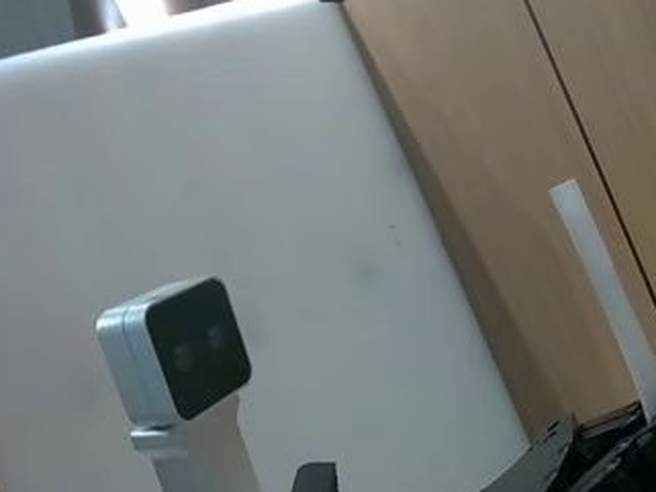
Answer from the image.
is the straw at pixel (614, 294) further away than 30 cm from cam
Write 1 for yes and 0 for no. 0
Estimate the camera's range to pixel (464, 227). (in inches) about 35.0 in
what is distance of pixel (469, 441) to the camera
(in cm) about 92.3 cm
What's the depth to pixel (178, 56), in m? about 0.884 m
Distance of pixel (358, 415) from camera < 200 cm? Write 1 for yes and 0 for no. 1
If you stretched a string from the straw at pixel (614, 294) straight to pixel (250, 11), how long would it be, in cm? about 76.8 cm
